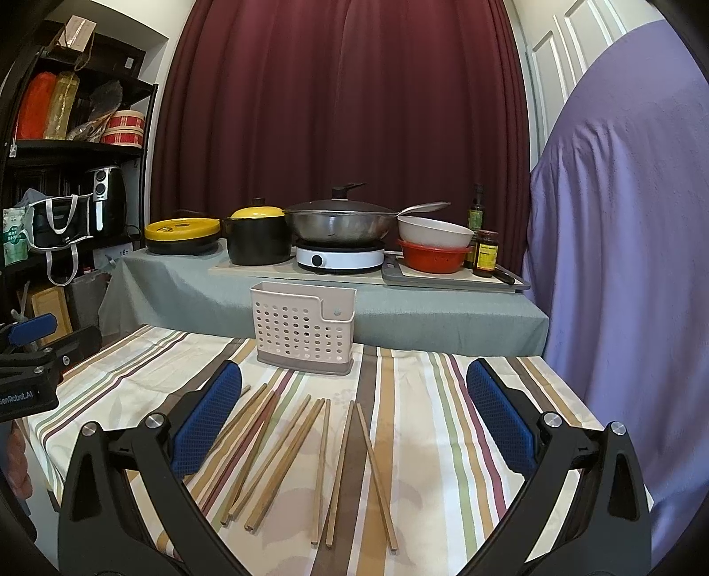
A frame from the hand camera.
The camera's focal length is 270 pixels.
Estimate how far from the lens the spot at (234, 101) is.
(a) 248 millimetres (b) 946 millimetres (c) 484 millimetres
(b)
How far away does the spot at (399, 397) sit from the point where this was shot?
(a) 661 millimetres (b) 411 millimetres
(b)
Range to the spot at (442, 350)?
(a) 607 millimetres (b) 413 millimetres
(a)
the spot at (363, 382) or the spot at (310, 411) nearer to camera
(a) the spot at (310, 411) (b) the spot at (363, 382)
(a)
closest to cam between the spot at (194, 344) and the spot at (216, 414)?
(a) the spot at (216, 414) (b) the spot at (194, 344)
(a)
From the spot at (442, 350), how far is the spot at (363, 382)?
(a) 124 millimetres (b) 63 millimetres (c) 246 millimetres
(c)
